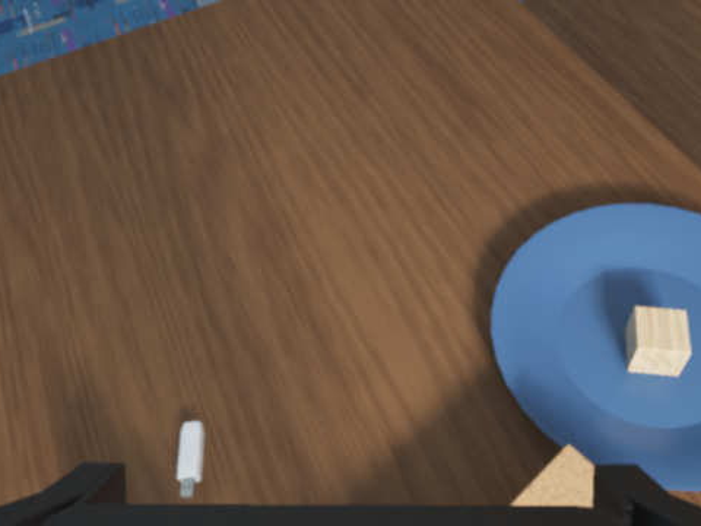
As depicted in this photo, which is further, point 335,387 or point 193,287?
point 193,287

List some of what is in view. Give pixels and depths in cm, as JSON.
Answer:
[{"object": "plug", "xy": [190, 458], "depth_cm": 48.6}, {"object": "cube", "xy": [657, 341], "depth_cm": 46.4}]

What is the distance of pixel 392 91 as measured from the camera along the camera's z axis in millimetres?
701

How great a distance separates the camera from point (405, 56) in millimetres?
730

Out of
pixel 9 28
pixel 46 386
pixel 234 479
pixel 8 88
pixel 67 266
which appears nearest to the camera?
pixel 234 479

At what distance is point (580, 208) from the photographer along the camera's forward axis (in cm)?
58.6

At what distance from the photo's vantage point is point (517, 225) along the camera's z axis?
0.583 meters

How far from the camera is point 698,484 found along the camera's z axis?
0.420 m

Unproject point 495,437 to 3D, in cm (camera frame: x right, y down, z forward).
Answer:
(10.1, 12.1, 47.9)

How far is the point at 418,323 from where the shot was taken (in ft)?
1.771

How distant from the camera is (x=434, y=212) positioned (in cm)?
60.3

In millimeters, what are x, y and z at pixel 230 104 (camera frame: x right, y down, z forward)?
(-122, -161, 717)

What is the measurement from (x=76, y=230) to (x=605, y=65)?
67.9cm

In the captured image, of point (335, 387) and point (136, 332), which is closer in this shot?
point (335, 387)

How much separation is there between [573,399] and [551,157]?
0.792 ft

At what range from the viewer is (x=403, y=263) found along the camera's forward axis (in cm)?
57.5

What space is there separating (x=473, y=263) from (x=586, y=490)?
22.3 centimetres

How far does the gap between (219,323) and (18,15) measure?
1.795m
